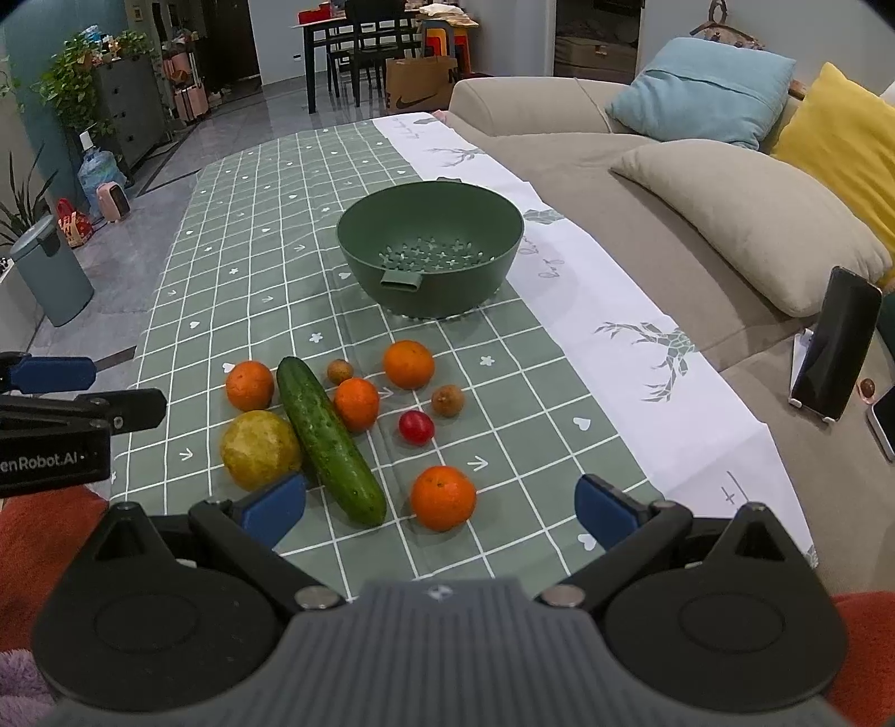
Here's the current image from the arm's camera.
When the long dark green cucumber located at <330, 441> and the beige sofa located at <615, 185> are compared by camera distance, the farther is the beige sofa.
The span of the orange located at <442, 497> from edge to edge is 4.5 centimetres.
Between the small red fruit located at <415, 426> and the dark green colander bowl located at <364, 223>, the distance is 25.9 centimetres.
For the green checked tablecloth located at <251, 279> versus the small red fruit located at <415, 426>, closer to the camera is the small red fruit.
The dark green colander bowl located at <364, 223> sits 45.3 centimetres from the camera.
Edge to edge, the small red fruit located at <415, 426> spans 3.0 centimetres.
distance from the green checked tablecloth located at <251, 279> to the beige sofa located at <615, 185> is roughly 59.5 centimetres
